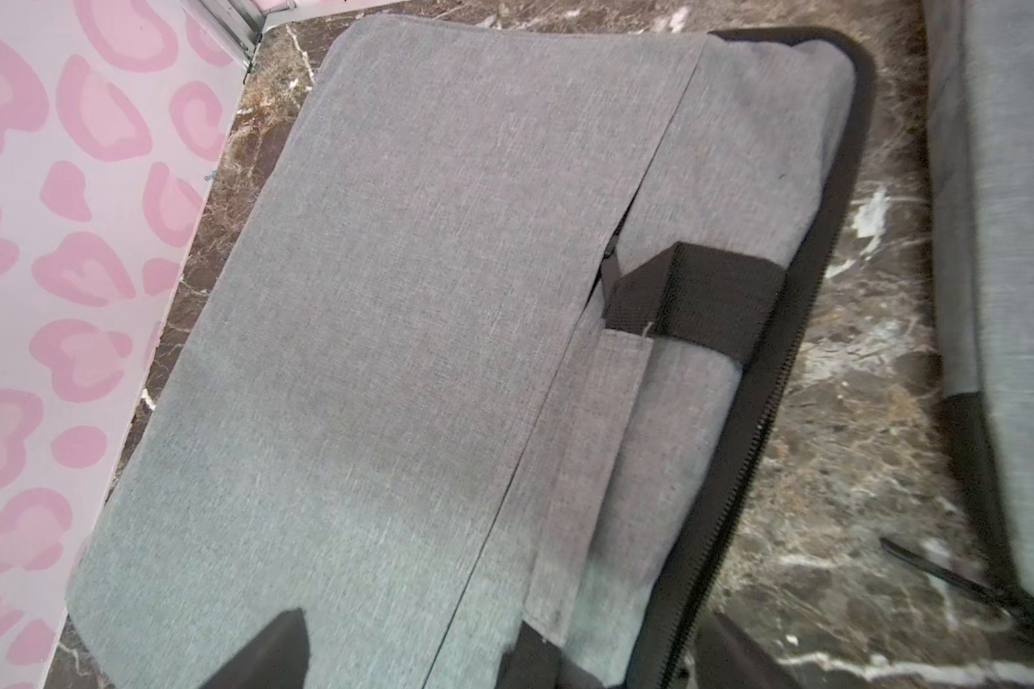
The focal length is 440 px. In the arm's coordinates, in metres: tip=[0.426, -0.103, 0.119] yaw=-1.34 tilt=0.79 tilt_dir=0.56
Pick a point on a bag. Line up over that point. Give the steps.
Bag: at (449, 451)
Where the gripper would land: (559, 585)
Error right in the picture ≈ -0.047 m
Error up in the picture ≈ 0.047 m
Picture right, in the arm's axes = (cos(yaw), sin(yaw)) = (cos(-1.34), sin(-1.34)) = (0.229, -0.973)
Picture up, in the arm's axes = (-sin(yaw), cos(yaw)) = (0.973, 0.229)
Move = error right × picture right + error up × picture up = -0.047 × (0.229, -0.973) + 0.047 × (0.973, 0.229) = (0.035, 0.056) m
Goal = tip + move = (0.426, -0.103) + (0.035, 0.056) = (0.461, -0.047) m
Length of the move = √(0.035² + 0.056²) = 0.066 m
Lined up before the move (within 0.02 m)? 0.066 ≥ 0.02, so no
